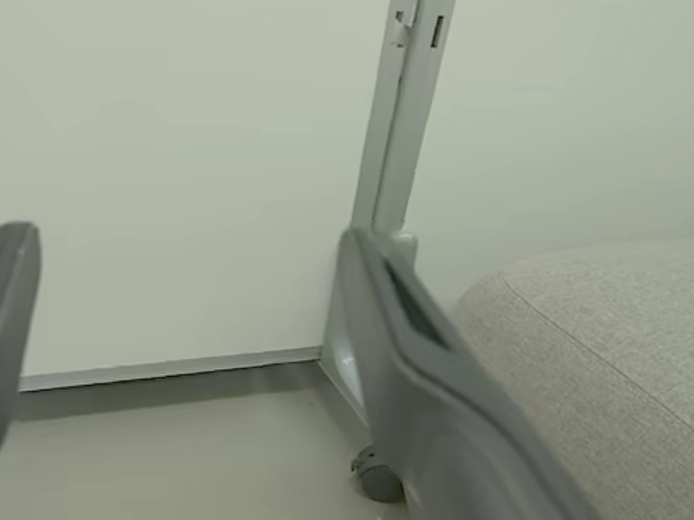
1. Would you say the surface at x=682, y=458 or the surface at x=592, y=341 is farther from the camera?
surface at x=592, y=341
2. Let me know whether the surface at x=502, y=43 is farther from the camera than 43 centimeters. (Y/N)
Y
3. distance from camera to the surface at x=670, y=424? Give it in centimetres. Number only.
53.0
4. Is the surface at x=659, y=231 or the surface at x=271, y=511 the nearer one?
surface at x=271, y=511
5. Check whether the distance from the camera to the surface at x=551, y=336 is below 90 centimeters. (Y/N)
Y
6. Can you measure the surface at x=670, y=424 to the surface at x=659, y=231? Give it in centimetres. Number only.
69.7
